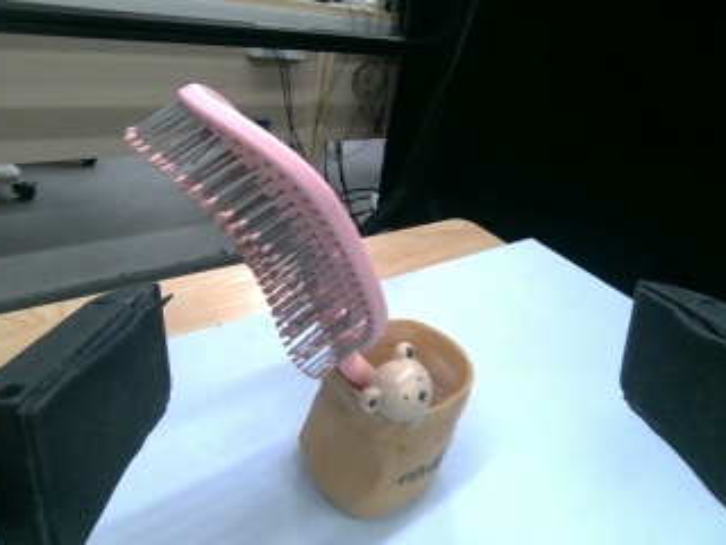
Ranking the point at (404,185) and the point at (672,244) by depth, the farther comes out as the point at (404,185).
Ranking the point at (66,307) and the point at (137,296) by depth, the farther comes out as the point at (66,307).
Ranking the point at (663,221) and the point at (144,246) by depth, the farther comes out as the point at (144,246).
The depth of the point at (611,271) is 1.269 m.
